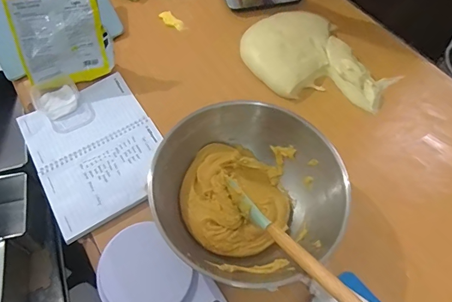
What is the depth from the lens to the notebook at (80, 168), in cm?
66.1
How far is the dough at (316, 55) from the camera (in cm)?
75.5
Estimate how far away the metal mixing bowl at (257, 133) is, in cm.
55.2
